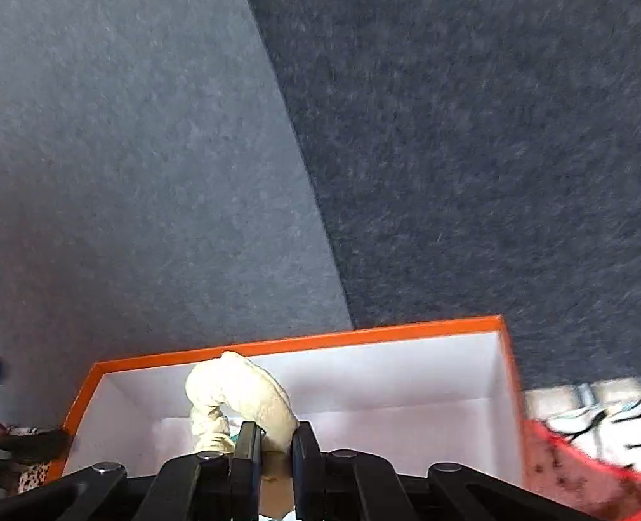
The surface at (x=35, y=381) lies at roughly 17.6 in from the camera.
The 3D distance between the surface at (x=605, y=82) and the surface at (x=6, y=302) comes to 20.9 in.
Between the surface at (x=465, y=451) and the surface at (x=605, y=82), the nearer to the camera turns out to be the surface at (x=605, y=82).
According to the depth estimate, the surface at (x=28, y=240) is 14.2 in from the camera.
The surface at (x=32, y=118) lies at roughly 12.0 in from the camera.
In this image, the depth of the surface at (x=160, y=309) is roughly 14.4 in.
